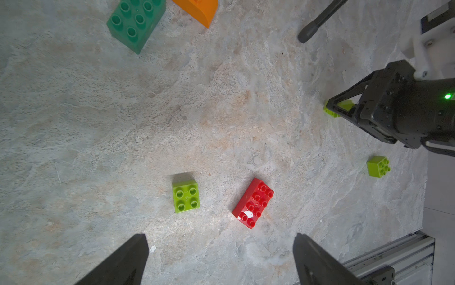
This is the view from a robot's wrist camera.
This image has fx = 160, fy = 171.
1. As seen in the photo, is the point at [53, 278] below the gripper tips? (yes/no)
yes
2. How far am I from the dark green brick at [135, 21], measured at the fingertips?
about 0.209 m
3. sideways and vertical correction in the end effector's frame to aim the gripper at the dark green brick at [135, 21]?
left 0.089 m and up 0.125 m
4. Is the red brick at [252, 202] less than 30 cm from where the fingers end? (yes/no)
yes
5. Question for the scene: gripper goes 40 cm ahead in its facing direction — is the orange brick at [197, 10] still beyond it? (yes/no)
no
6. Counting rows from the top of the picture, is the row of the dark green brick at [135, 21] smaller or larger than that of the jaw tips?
smaller
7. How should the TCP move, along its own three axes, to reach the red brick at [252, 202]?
right 0.046 m, down 0.079 m and forward 0.111 m
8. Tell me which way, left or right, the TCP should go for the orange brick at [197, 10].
left
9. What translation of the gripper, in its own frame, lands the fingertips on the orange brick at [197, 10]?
left 0.029 m, up 0.142 m and forward 0.177 m
